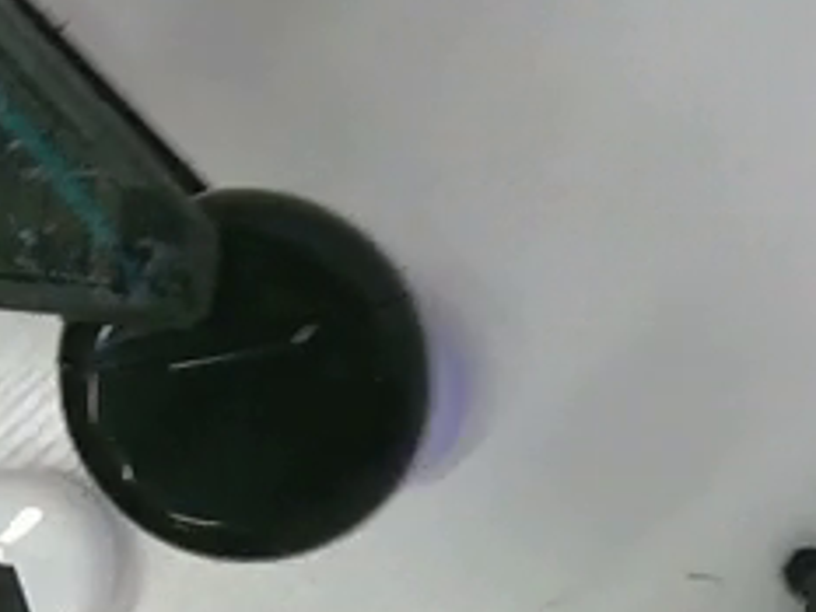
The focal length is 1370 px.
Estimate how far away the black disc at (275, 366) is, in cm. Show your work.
True span ≈ 4.6 cm
Opposite edges: (123, 511), (387, 261)
Span in the image = √((387 − 123)² + (511 − 261)²) = 364 px
Distance from the camera = focal length × true span ÷ span in the image = 1370 × 4.6 ÷ 364 = 17.3 cm
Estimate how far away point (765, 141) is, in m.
0.35
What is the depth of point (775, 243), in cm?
34.6
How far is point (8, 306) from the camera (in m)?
0.16
